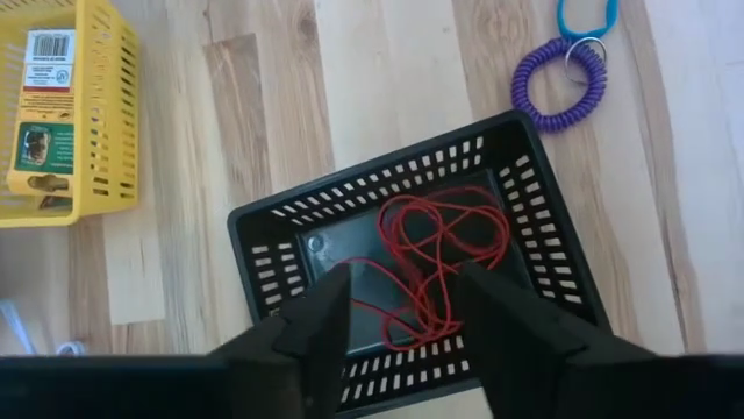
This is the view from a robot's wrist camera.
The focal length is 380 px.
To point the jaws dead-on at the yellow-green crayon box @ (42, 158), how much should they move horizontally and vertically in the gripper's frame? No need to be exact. Left: 0.23 m / up: 0.00 m
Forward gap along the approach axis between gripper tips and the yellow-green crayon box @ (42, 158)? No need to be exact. About 0.15 m
